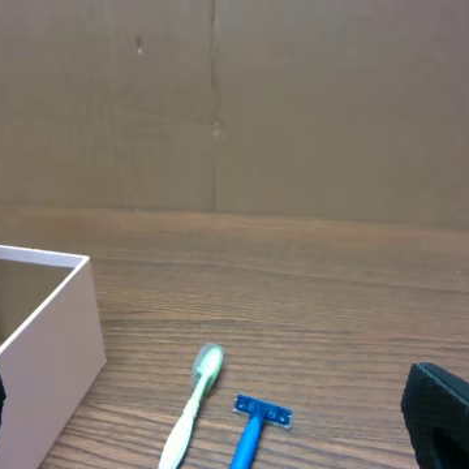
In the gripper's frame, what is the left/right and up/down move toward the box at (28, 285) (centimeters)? left by 14.0 / down by 11.2
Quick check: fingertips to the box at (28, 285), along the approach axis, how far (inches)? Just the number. 8.8
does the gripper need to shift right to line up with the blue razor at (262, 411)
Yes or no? Yes
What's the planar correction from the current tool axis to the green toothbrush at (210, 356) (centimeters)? right by 0.9 / down by 15.8
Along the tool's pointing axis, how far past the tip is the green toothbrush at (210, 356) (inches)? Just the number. 7.6
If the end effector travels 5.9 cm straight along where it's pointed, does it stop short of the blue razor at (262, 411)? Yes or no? Yes
